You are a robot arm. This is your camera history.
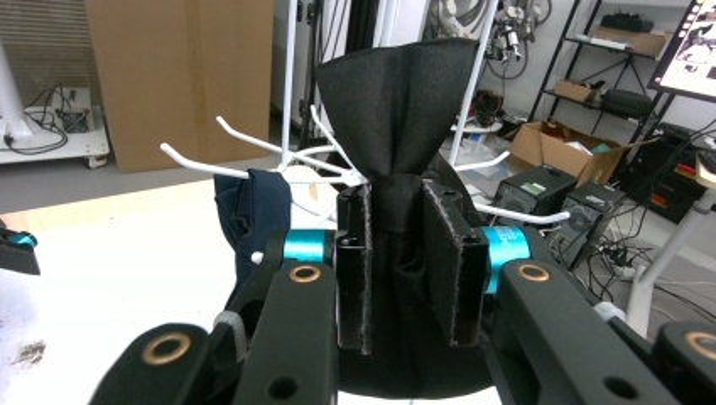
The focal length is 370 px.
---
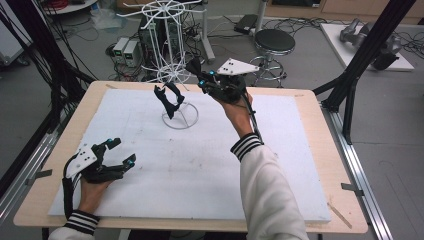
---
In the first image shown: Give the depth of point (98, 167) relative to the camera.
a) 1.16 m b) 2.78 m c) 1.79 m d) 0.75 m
c
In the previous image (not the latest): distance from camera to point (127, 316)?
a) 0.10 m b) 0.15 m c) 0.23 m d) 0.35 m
d
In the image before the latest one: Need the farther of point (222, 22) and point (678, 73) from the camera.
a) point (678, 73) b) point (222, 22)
b
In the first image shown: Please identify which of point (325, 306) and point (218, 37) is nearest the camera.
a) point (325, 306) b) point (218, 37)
a
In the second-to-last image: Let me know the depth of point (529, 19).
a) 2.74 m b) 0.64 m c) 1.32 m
a
